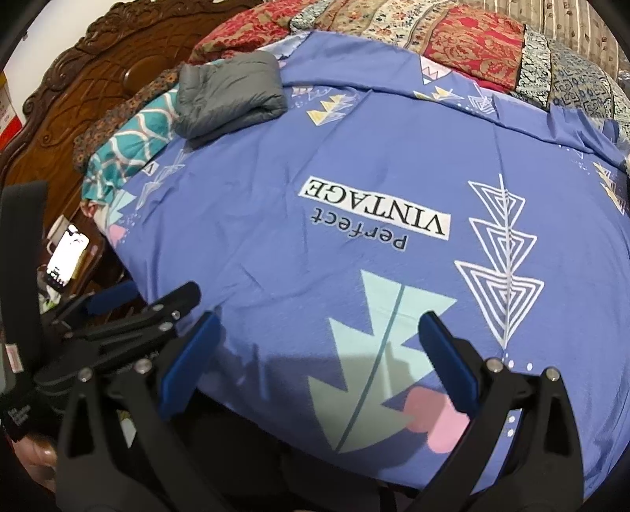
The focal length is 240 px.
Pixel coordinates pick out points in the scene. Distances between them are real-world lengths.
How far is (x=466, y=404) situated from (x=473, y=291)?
150 mm

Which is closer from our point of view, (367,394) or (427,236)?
(367,394)

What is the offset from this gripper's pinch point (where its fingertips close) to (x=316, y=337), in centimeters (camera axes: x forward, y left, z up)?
(5.9, 0.2, -3.3)

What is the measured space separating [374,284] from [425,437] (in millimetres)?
138

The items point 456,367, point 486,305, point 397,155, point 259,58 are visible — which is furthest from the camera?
point 259,58

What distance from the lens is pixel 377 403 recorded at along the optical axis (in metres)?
0.152

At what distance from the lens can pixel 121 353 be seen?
76 mm

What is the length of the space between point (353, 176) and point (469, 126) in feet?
0.809

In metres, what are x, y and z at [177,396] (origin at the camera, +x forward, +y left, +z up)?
(0.062, 0.048, -0.050)

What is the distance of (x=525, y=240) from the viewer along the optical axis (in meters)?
0.190

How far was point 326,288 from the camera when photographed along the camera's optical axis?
0.210 m

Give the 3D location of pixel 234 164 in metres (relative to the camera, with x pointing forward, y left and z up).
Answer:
(0.356, 0.132, 0.139)

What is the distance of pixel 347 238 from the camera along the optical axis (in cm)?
23.4

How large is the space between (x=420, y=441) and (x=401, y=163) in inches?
11.61

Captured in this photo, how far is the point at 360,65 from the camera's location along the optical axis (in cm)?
44.4

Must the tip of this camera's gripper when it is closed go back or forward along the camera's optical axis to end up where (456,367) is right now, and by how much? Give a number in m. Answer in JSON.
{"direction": "back", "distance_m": 0.058}

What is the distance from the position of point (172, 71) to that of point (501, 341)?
90.5 cm

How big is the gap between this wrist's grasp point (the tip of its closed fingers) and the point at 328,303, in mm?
74

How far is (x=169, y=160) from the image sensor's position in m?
0.448

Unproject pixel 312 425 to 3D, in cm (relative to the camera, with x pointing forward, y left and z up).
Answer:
(15.1, 0.4, -13.3)

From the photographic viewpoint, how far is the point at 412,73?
392 mm

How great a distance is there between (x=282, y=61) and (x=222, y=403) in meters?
0.794

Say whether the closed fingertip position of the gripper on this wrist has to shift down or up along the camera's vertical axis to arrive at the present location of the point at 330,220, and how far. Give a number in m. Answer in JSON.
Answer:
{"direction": "up", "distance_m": 0.068}

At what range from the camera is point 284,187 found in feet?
0.942

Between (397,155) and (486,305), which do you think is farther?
(397,155)

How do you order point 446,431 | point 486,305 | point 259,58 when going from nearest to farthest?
point 446,431, point 486,305, point 259,58
